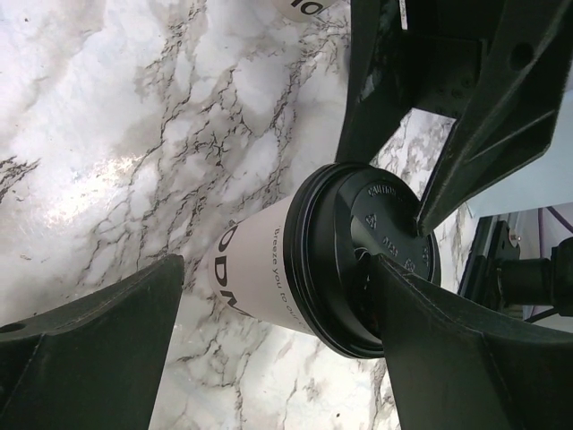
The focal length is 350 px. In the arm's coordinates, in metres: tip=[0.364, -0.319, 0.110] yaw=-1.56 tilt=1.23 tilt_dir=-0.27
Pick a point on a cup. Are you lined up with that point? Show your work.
Cup: at (287, 266)
Going straight down, the gripper lands at: (273, 263)
Gap right in the picture ≈ 0.000 m
Gap up in the picture ≈ -0.002 m
Picture right, in the arm's axes = (cos(yaw), sin(yaw)) = (cos(-1.56), sin(-1.56)) = (0.011, -1.000)
Picture up, in the arm's axes = (-sin(yaw), cos(yaw)) = (1.000, 0.011)
Move = gap right × picture right + gap up × picture up = 0.000 × (0.011, -1.000) + (-0.002) × (1.000, 0.011) = (-0.002, 0.000) m
Goal = tip + move = (0.364, -0.319) + (-0.002, 0.000) = (0.362, -0.319) m
Length of the move = √((-0.002)² + 0.000²) = 0.002 m
Lined up (within 0.02 m)? 0.002 < 0.02, so yes
